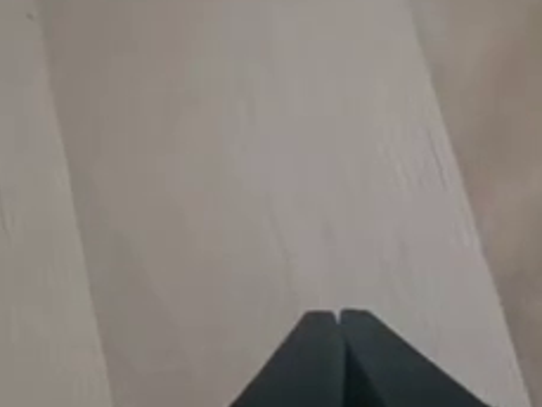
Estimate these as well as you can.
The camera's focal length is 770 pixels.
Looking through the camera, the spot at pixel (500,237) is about 7 in away.
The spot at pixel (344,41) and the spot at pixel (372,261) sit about 2 in from each other.
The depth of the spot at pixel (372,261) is 7 in.
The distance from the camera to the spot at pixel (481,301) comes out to 7 in.
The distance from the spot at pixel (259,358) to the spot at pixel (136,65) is 3 in.
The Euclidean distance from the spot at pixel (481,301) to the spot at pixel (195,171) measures 3 in.
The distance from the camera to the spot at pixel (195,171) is 7 in.
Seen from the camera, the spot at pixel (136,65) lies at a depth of 8 in.
